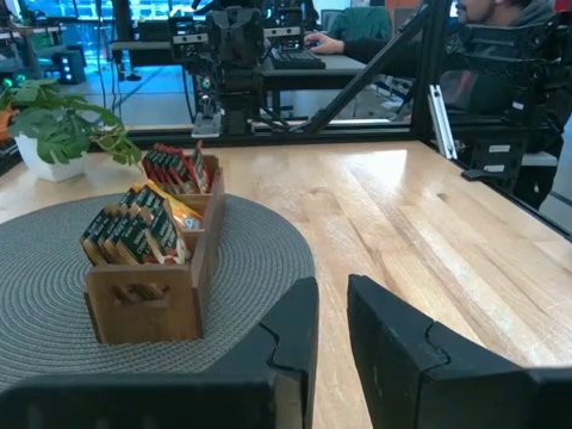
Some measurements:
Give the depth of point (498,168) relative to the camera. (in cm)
around 80.8 cm
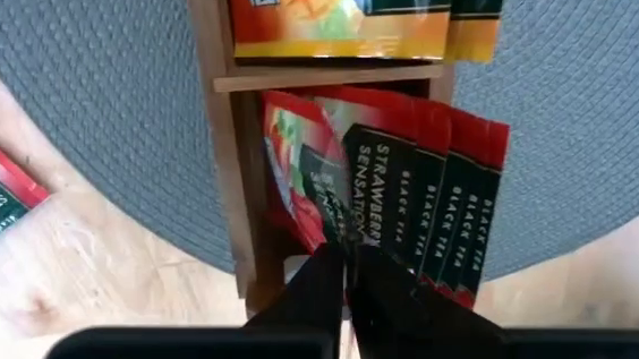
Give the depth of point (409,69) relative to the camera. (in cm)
around 10.5 cm
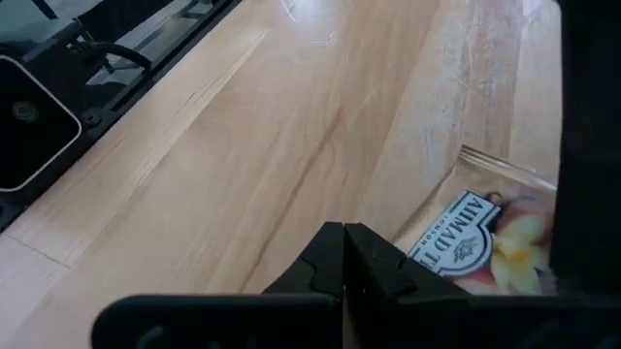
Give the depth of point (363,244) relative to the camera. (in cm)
around 8.3 cm
